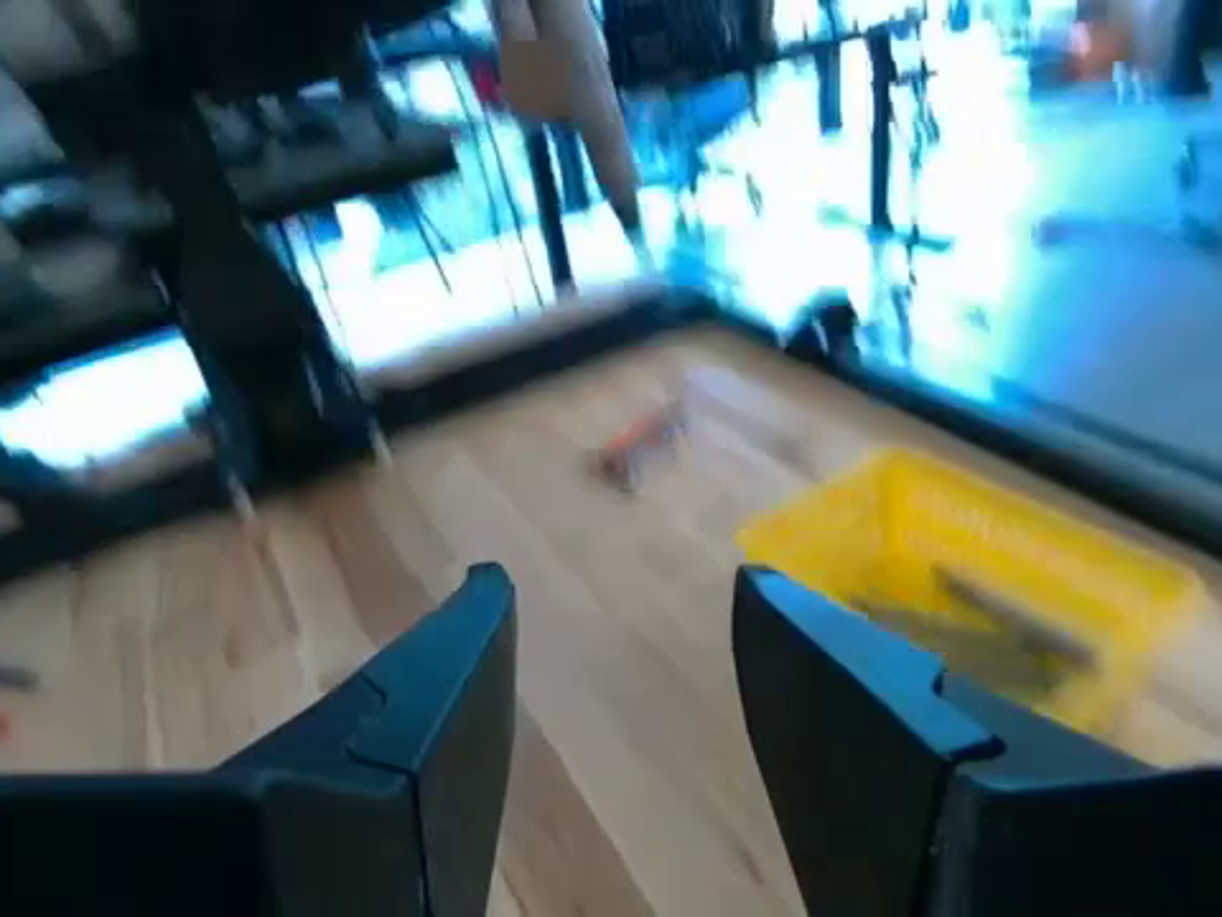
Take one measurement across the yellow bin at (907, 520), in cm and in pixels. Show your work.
True span: about 15.3 cm
Edge pixels: (812, 489), (1147, 657)
Span in pixels = sqrt((1147 - 812)^2 + (657 - 489)^2) = 375 px
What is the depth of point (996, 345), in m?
2.354
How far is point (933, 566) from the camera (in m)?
0.419
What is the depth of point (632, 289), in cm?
79.2
